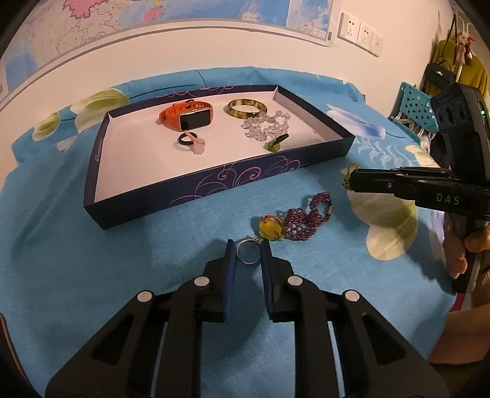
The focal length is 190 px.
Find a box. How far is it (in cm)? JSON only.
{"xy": [101, 159], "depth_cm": 16.0}
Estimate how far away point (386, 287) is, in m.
0.116
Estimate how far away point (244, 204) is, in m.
0.159
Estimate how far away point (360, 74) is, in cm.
46.2
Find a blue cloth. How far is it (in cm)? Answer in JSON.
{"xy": [92, 260], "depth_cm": 10.5}
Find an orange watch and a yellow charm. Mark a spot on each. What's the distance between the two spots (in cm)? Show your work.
Orange watch: pixel (187, 116), depth ≈ 20.6 cm
Yellow charm: pixel (269, 228), depth ≈ 13.8 cm
Gap in the image plane ≈ 15.0 cm
Depth gap = 20.6 - 13.8 = 6.8 cm
Straight-line distance = √(gap in the image plane² + depth gap²) = √(15.0² + 6.8²) = 16.5 cm
